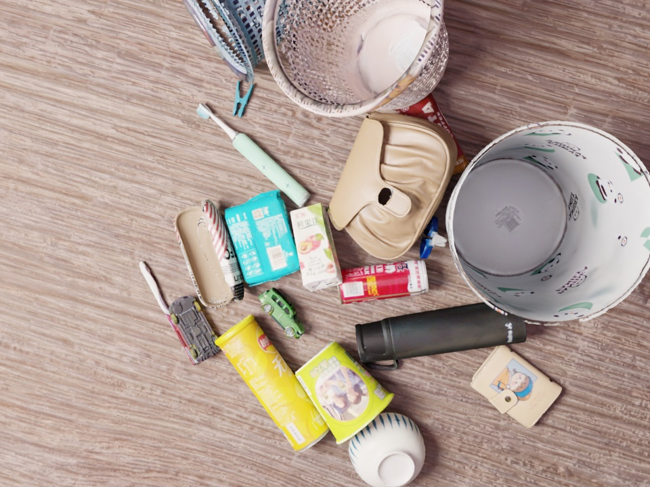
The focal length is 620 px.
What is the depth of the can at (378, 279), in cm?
93.4
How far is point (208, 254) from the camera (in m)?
0.91
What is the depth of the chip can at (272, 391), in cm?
95.3
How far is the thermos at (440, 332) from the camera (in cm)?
93.4
